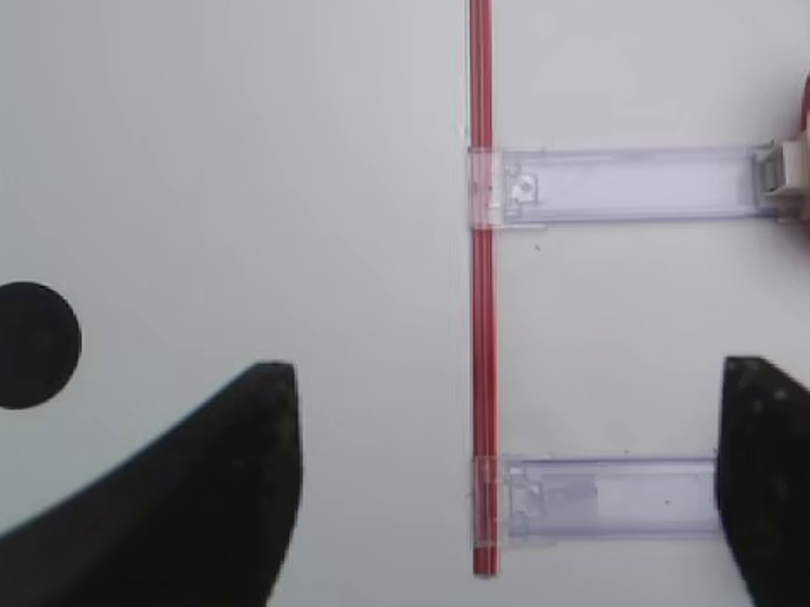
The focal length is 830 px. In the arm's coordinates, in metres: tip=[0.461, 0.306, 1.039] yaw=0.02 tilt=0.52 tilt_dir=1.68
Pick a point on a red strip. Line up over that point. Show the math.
Red strip: at (485, 354)
Where the gripper would land: (533, 371)
Gap right in the picture ≈ -0.022 m
Gap up in the picture ≈ 0.008 m
Picture right, in the arm's axes = (cos(yaw), sin(yaw)) = (cos(0.02), sin(0.02)) = (1.000, 0.020)
Picture up, in the arm's axes = (-sin(yaw), cos(yaw)) = (-0.020, 1.000)
Move = gap right * picture right + gap up * picture up = -0.022 * (1.000, 0.020) + 0.008 * (-0.020, 1.000) = (-0.022, 0.008) m
Goal = tip + move = (0.461, 0.306) + (-0.022, 0.008) = (0.439, 0.314) m
Distance to move = sqrt((-0.022)^2 + 0.008^2) = 0.023 m
Lined up to begin with (within 0.02 m)? 0.023 >= 0.02, so no
